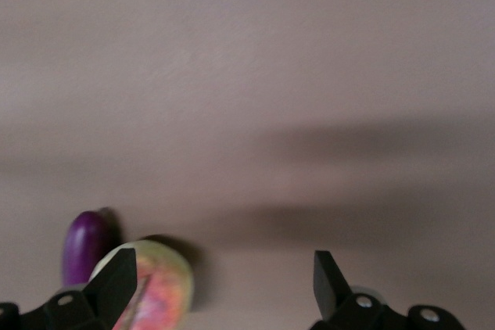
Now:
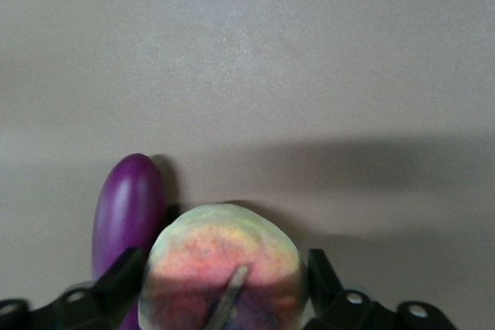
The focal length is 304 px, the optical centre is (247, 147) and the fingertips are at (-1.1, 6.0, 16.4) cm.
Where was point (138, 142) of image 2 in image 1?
[91, 199]
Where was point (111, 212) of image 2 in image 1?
[72, 249]
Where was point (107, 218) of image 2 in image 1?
[70, 253]
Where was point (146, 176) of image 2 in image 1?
[94, 226]
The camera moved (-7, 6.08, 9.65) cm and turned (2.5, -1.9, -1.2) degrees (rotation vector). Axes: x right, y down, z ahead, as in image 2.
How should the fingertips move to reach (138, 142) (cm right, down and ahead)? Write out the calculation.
Same point in image 1: (91, 199)
Lens distortion: small
Without the rotation = (91, 199) rotated by (-2.5, 1.9, 1.2) degrees = (101, 209)
Disparity in y = 209 - 142 = 67 px
Pixels from centre = 209 - 147 = 62 px
Depth = (focal length * move down - pixels from centre * move ahead) / disparity = (304 * 6.08 - 62 * 9.65) / 67 = (1848.32 - 598.3) / 67 = 1250.02 / 67 = 18.7 cm
Right of the camera = (x - centre x) * depth / focal length = (138 - 247) * 18.7 / 304 = -6.7 cm
Down from the camera = (y - centre y) * depth / focal length = (142 - 147) * 18.7 / 304 = -0.3 cm
From the fingertips = (right, down, depth) - fingertips = (-6.7, -0.3, 18.7) - (-1.1, 6.0, 16.4) = (-5.6, -6.3, 2.3) cm
Between the fingers? no
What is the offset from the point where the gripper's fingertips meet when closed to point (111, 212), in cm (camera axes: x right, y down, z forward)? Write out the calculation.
Same point in image 1: (72, 249)
Lens distortion: small
Without the rotation = (72, 249) rotated by (-2.5, 1.9, 1.2) degrees = (80, 258)
Disparity in y = 258 - 212 = 46 px
Pixels from centre = 258 - 147 = 111 px
Depth = (focal length * move down - pixels from centre * move ahead) / disparity = (304 * 6.08 - 111 * 9.65) / 46 = (1848.32 - 1071.15) / 46 = 777.17 / 46 = 16.9 cm
Right of the camera = (x - centre x) * depth / focal length = (111 - 247) * 16.9 / 304 = -7.6 cm
Down from the camera = (y - centre y) * depth / focal length = (212 - 147) * 16.9 / 304 = 3.6 cm
From the fingertips = (right, down, depth) - fingertips = (-7.6, 3.6, 16.9) - (-1.1, 6.0, 16.4) = (-6.5, -2.4, 0.5) cm
Between the fingers? no
